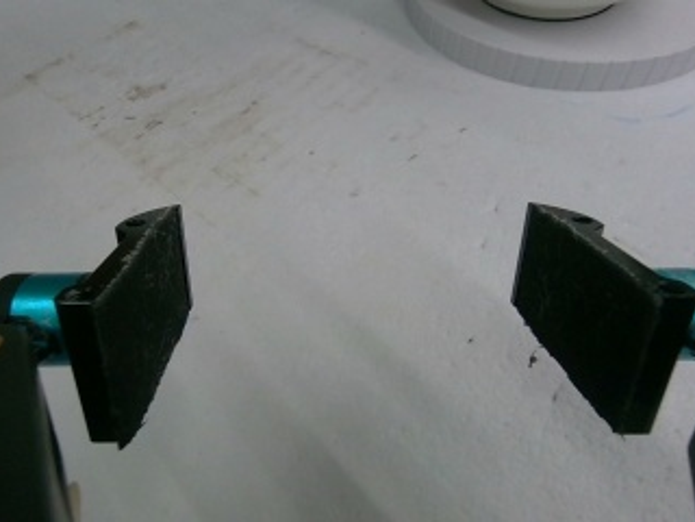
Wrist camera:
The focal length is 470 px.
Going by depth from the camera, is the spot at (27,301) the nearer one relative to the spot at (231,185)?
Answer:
Yes
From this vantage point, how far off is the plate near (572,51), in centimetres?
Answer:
22.8 centimeters
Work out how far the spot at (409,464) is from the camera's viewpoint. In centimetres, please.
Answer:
13.4 centimeters
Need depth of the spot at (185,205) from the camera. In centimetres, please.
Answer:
19.4 centimeters
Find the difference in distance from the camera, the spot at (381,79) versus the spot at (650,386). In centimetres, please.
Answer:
16.3 centimeters
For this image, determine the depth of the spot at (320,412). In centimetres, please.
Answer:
14.2 centimeters
